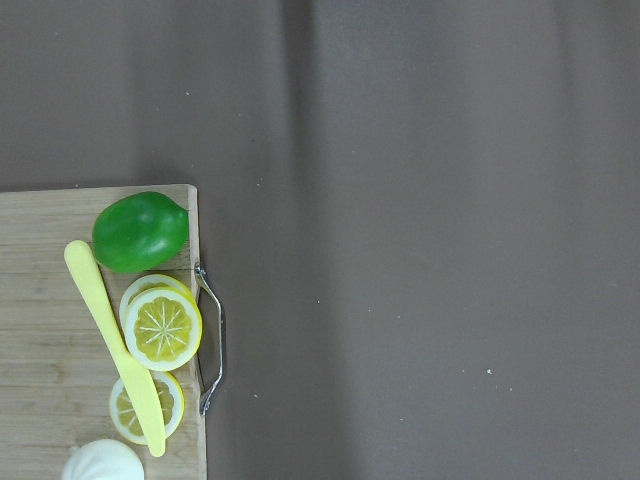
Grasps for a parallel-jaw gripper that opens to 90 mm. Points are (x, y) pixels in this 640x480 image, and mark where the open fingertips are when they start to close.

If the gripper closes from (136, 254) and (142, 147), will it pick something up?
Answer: No

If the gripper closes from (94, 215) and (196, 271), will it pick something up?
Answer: Yes

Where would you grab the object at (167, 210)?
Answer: [[148, 286], [152, 179]]

